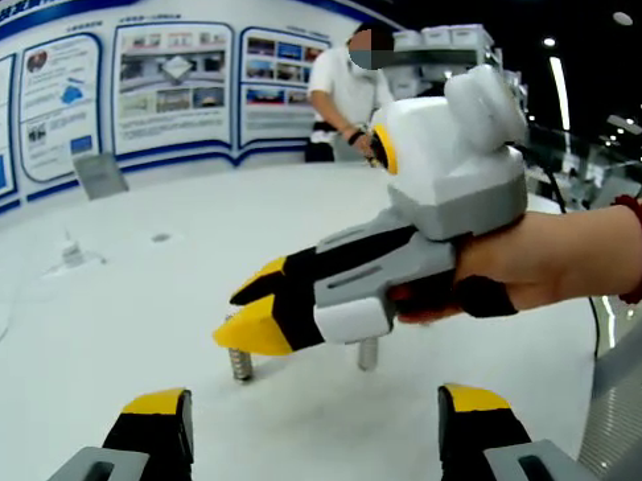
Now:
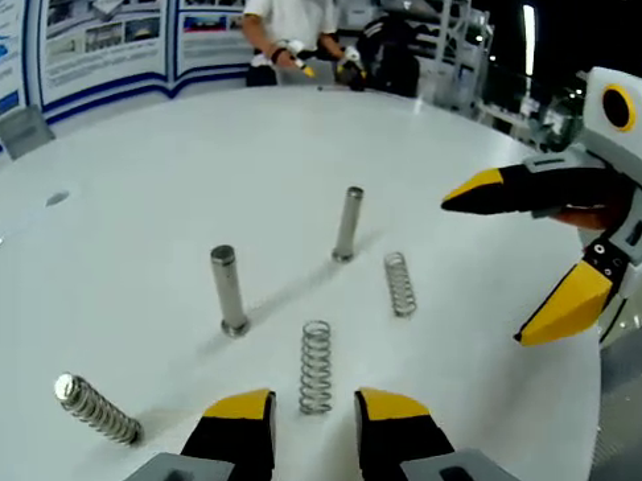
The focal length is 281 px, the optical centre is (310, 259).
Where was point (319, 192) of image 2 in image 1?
hidden
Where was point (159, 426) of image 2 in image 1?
[262, 373]
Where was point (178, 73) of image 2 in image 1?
[242, 143]
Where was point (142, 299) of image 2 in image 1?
hidden
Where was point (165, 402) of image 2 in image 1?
[268, 361]
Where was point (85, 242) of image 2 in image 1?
[196, 270]
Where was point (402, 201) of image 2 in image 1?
hidden
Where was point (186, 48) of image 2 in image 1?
[249, 119]
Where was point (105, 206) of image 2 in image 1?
[208, 249]
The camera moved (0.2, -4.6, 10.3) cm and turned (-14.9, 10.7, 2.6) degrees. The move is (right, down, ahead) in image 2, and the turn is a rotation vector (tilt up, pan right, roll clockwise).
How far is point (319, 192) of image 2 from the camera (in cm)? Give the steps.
Same point in image 1: hidden, so can't triangulate
Depth ≈ 29.6 cm
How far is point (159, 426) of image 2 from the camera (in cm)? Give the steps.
Same point in image 1: (262, 373)
Lens distortion: too large to triangulate
Depth ≈ 10.7 cm
